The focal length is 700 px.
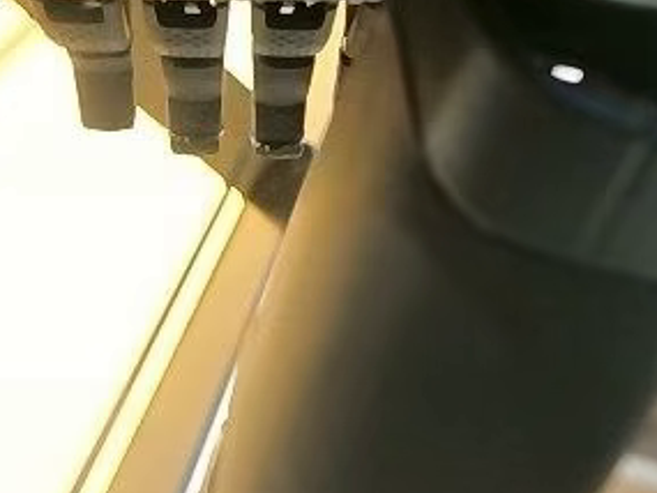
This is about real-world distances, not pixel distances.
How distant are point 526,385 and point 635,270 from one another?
0.048 feet

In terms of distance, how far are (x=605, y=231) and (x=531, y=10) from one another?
0.72 inches

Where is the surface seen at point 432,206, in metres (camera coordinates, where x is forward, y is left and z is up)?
(0.060, -0.009, 0.004)

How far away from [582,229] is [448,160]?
1.2 cm

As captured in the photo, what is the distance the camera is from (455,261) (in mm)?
62

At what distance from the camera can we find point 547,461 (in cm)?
7.1

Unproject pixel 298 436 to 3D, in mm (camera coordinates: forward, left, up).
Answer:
(76, 3, -20)

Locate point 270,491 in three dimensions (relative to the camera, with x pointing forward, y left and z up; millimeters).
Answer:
(81, 7, -28)

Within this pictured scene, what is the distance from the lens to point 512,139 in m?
0.055

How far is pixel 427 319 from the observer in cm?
6.5

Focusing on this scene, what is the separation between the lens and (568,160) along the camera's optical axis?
0.055 metres

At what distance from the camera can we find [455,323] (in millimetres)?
64

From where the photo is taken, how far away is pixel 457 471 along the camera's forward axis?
0.239ft

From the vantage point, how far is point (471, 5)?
54 millimetres

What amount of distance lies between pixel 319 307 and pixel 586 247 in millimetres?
26

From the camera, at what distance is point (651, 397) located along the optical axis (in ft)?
0.223
